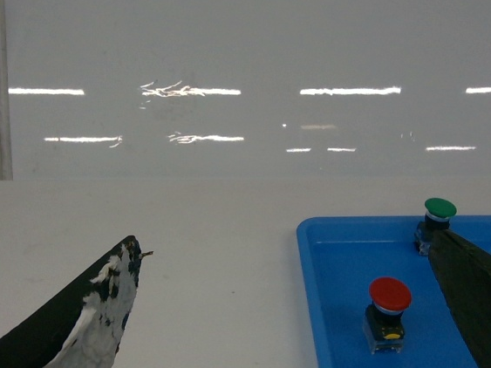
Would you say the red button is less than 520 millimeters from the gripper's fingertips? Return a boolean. True
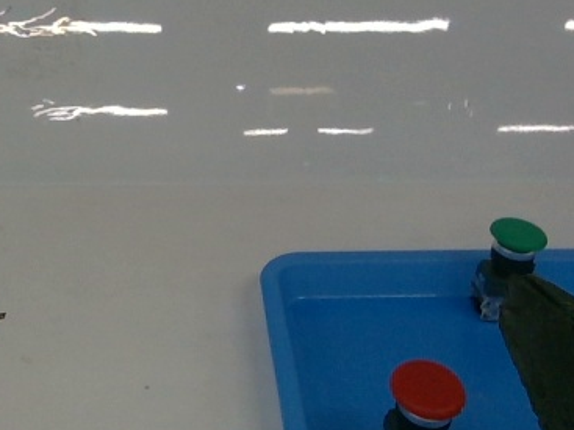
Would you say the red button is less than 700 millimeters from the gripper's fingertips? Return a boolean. True
